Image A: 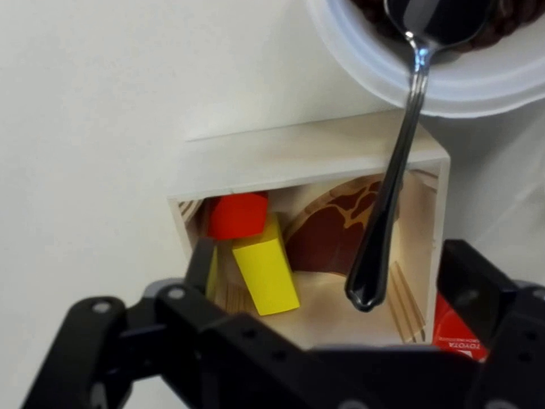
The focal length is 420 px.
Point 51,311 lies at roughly 32.6cm from the camera.
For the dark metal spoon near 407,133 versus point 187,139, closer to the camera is the dark metal spoon near 407,133.
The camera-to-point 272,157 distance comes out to 21.7cm.
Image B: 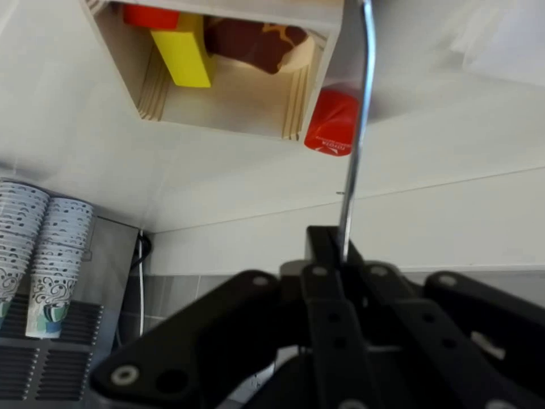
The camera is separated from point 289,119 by 32.6cm.
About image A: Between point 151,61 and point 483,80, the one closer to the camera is point 483,80.
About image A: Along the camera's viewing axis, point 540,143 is 26.1cm out.
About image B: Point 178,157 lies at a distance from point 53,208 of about 41.9cm.
